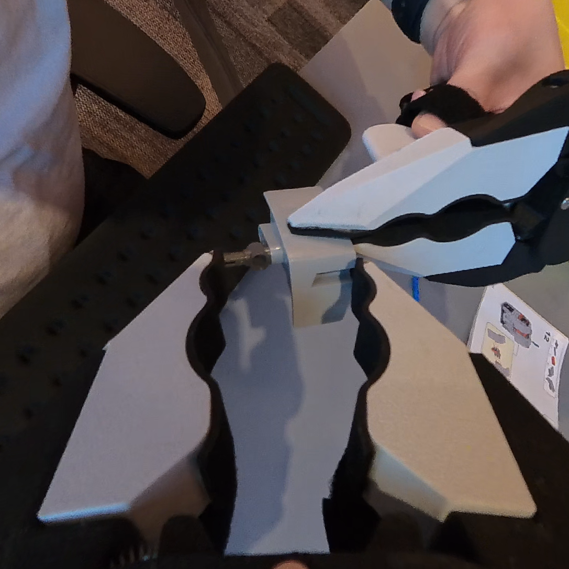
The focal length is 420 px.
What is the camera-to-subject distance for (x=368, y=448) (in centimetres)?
7.1

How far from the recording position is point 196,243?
1.026 feet

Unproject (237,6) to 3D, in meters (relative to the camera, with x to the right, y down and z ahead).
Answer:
(-0.143, -0.855, 1.327)

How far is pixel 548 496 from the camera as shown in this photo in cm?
6.2

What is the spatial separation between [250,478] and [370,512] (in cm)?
9.9

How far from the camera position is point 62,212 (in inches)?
12.70

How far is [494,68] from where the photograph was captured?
7.00 inches

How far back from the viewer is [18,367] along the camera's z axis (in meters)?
0.251

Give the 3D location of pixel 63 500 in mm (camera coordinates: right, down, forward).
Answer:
(-33, 33, 64)

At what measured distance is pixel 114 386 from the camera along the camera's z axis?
84mm

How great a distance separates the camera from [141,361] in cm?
9.0

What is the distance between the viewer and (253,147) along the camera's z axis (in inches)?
13.93

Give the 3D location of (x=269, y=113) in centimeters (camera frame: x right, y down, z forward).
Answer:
(-1.3, -14.7, 37.0)
